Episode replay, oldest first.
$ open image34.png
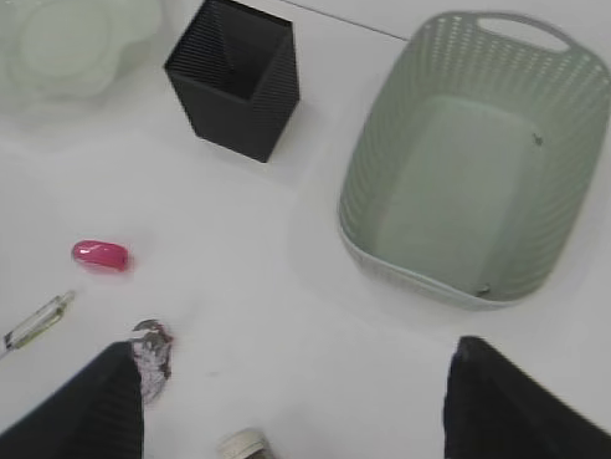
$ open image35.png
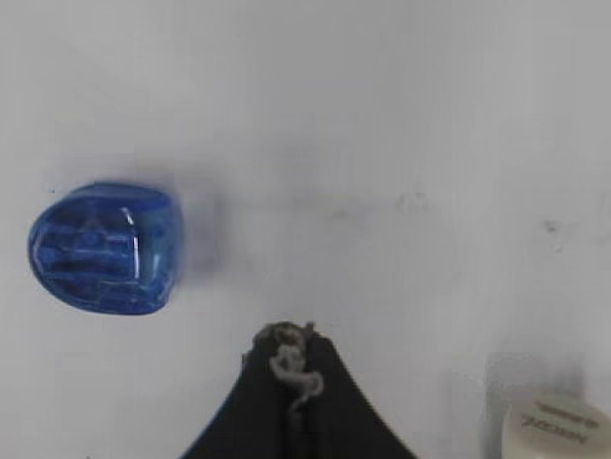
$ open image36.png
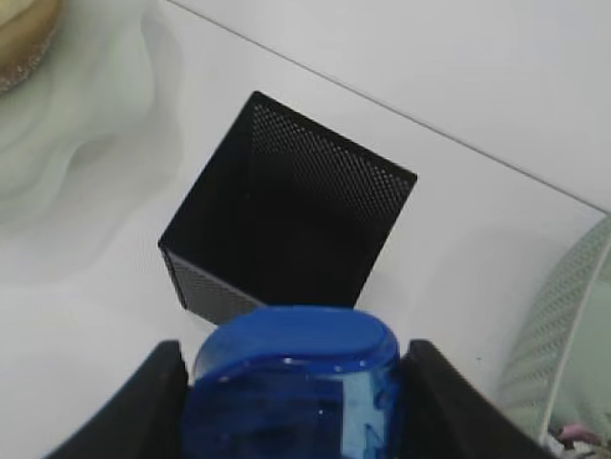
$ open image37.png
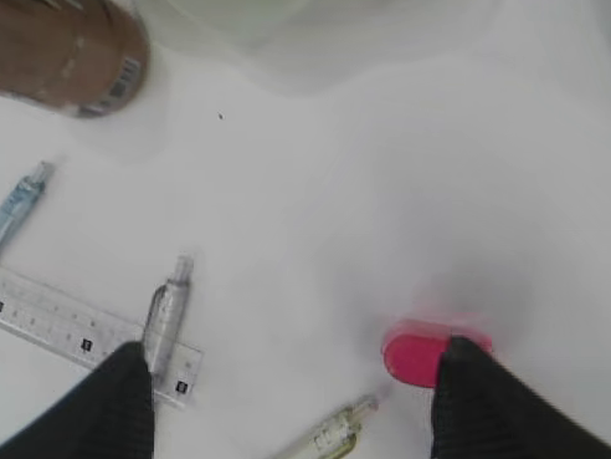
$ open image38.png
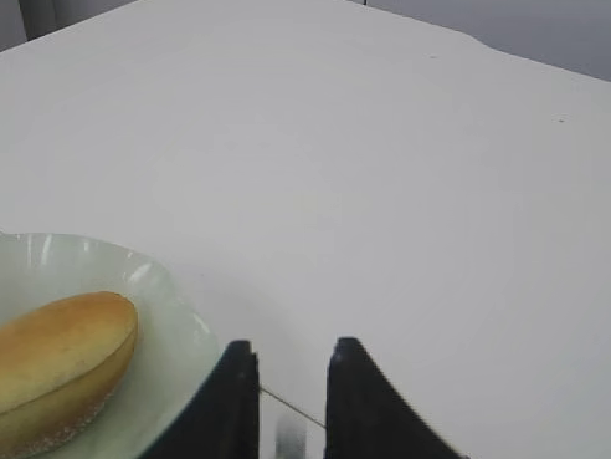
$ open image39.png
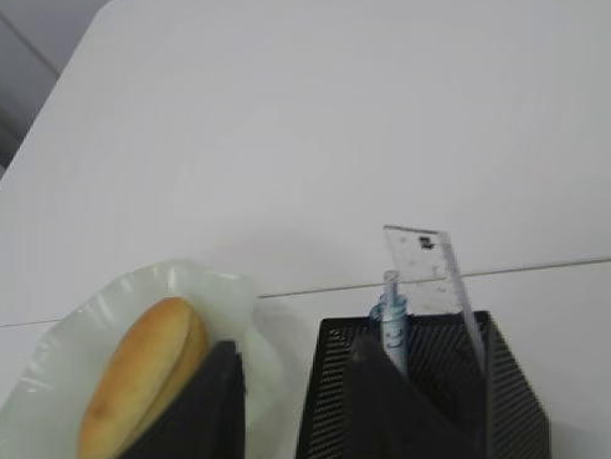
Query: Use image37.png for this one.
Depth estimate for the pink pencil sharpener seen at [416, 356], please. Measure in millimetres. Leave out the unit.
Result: 225
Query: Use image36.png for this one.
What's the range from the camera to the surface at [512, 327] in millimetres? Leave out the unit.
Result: 330
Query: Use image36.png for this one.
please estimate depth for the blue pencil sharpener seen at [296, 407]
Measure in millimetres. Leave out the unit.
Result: 107
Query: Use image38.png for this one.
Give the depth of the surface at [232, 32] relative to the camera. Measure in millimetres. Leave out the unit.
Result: 833
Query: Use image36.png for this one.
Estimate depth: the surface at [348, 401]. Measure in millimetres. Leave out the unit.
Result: 107
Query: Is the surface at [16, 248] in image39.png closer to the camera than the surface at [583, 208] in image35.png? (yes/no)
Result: No
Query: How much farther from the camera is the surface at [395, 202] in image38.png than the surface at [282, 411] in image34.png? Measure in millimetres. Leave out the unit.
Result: 78
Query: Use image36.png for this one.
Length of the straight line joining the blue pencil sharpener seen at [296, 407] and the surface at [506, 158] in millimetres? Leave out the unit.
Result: 293
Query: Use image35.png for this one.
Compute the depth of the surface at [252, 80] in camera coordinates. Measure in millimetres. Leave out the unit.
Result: 173
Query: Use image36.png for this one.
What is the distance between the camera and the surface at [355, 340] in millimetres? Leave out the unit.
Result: 108
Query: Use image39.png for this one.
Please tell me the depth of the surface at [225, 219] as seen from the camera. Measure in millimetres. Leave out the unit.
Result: 539
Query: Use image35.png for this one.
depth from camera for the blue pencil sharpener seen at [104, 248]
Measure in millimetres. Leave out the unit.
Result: 176
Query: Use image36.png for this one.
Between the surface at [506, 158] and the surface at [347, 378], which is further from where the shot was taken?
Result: surface at [506, 158]
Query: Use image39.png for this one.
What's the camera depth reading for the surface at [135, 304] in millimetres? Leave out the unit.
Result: 454
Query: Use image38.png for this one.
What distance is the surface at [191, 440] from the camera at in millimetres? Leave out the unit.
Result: 81
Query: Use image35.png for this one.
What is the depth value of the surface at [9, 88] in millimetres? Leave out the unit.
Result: 175
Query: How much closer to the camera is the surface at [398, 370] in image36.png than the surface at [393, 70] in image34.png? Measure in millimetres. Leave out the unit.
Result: 345
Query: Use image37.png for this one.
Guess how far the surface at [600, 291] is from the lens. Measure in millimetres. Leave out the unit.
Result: 244
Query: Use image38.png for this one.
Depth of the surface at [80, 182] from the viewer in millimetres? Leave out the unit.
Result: 538
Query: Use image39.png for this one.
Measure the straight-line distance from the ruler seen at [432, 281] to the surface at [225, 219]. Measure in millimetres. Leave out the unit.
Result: 334
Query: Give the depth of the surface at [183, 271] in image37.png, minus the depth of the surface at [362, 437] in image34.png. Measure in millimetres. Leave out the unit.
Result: -173
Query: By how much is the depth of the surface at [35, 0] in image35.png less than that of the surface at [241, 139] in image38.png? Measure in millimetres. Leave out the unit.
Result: 444
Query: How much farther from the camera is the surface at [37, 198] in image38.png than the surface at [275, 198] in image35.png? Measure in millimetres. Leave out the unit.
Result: 331
